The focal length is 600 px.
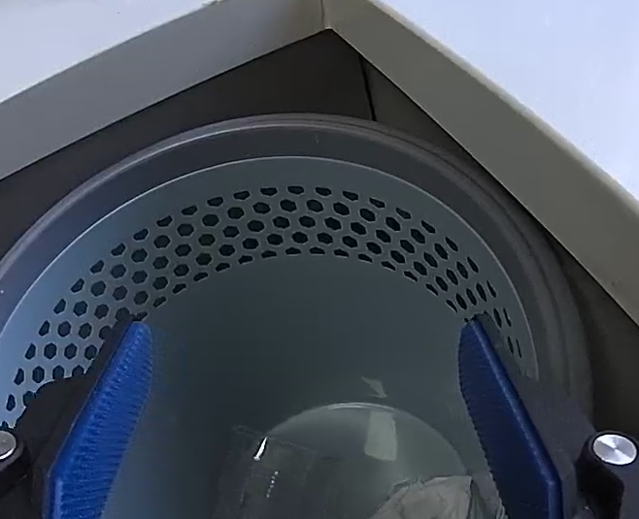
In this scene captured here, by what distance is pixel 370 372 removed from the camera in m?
0.40

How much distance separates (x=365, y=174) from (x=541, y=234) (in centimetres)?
9.4

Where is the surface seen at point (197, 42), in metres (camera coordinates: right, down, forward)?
(-0.056, -0.100, 0.259)

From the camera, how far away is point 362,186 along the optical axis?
0.28 metres

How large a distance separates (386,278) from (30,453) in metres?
0.26

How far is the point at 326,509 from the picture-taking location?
1.324ft

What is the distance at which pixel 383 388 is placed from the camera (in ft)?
1.35

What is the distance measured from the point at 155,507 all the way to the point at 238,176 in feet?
0.76

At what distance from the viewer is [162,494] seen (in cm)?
37.9

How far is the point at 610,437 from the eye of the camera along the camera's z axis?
78mm

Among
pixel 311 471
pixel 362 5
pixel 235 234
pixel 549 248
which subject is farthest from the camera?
pixel 311 471

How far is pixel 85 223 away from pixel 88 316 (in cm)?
5.5

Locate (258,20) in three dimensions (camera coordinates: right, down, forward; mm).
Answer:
(-28, -111, 263)

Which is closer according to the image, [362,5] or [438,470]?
[362,5]

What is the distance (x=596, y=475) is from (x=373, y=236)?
23.5cm

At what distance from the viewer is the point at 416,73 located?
21.3 centimetres

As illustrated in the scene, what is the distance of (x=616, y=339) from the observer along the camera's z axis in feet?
0.58

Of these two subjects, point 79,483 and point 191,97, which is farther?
point 191,97

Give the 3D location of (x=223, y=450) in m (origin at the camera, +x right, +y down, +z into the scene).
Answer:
(-0.072, 0.149, 0.441)

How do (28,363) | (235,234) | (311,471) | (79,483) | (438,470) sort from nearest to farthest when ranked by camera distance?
1. (79,483)
2. (28,363)
3. (235,234)
4. (438,470)
5. (311,471)

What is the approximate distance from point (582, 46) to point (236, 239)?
0.22 m

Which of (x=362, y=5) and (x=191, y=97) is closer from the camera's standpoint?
(x=362, y=5)

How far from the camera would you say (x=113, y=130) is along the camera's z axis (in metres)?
0.27
